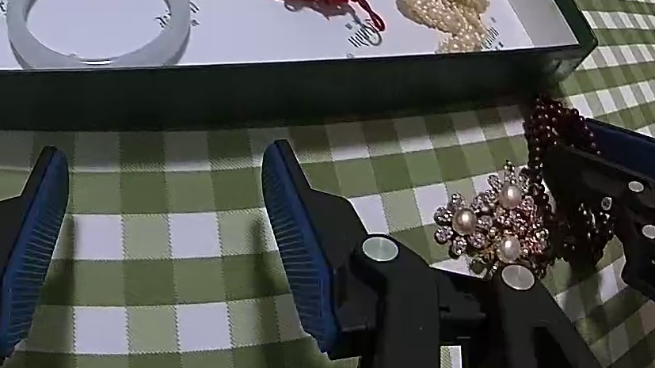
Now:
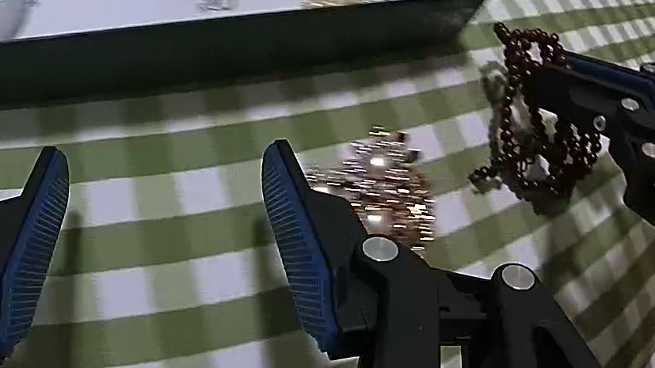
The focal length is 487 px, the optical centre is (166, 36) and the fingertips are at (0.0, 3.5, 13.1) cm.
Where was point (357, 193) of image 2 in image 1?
[491, 221]
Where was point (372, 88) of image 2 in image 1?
[495, 126]
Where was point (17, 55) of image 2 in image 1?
[190, 81]
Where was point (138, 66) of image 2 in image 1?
[306, 98]
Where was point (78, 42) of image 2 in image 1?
[255, 72]
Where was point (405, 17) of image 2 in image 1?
[523, 64]
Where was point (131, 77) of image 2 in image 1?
[299, 108]
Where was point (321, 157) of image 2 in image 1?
[461, 188]
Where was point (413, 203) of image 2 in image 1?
[534, 231]
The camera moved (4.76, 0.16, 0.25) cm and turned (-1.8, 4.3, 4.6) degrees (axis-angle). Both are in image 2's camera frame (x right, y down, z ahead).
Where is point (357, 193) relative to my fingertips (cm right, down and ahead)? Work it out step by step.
Same point in image 1: (491, 221)
Lens distortion: too large to triangulate
Estimated depth ~ 13.8 cm
Right of the camera ~ 6.0 cm
Down from the camera ~ 4.9 cm
From the fingertips = (right, down, depth) - fingertips = (6.0, 4.9, 13.8) - (0.0, 3.5, 13.1) = (6.0, 1.4, 0.7) cm
Between the fingers? no
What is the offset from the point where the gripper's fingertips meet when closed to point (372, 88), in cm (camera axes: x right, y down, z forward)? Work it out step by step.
Same point in image 1: (495, 126)
Lens distortion: too large to triangulate
Estimated depth ~ 17.6 cm
Right of the camera ~ 8.0 cm
Down from the camera ~ 2.0 cm
From the fingertips = (right, down, depth) - fingertips = (8.0, 2.0, 17.6) - (0.0, 3.5, 13.1) = (8.0, -1.5, 4.5) cm
Between the fingers? no
